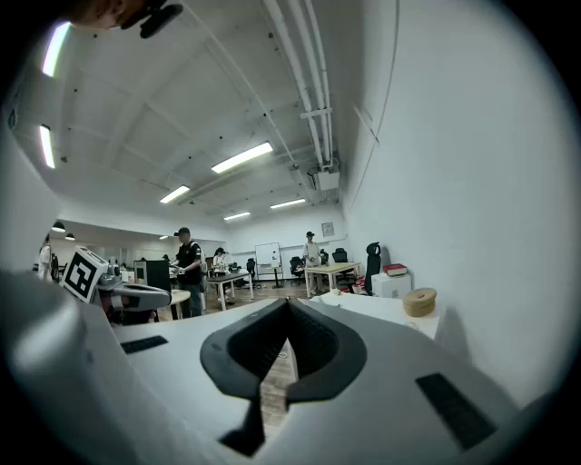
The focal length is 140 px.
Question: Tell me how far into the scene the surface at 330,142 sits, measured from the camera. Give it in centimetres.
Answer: 194.0 cm

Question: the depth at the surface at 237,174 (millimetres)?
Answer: 3645 mm

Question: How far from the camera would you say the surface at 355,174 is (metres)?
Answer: 2.298 m

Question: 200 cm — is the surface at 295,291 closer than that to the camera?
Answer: no

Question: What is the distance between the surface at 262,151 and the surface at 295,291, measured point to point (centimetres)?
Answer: 384.6 cm

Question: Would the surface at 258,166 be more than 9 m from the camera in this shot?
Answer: no

